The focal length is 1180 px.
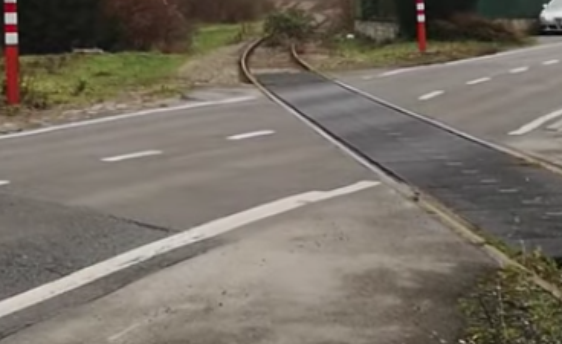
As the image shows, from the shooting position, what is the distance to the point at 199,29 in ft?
179

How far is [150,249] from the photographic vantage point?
28.1 feet

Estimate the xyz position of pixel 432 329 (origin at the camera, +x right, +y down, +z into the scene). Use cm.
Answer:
(83, 86, 646)

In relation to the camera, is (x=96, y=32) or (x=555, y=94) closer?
(x=555, y=94)

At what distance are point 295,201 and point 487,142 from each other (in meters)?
4.50

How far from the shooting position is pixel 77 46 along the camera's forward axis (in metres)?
36.5

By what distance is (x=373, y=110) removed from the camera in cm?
1876

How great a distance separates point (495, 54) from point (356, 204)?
21.6 metres

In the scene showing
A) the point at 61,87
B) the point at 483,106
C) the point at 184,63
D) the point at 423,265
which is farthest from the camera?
the point at 184,63

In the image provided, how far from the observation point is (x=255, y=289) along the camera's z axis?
7343 mm

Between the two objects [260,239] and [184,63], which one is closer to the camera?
[260,239]

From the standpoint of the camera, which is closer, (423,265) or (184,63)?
(423,265)

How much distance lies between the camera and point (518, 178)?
11.4 meters

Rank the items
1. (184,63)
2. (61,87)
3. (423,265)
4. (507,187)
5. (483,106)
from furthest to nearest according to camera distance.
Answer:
(184,63), (61,87), (483,106), (507,187), (423,265)

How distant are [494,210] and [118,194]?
3.48 meters

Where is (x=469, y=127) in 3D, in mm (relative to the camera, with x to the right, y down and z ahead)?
(2594, -605, 16099)

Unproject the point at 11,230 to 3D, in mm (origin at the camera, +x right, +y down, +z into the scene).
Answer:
(-2061, 438, 9318)

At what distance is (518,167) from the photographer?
12139mm

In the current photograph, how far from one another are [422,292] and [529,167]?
5.22m

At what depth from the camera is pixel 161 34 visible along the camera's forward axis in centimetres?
3939

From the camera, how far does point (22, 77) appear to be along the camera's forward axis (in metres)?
23.7

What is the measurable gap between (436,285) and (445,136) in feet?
25.8

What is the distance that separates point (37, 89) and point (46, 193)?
1179cm
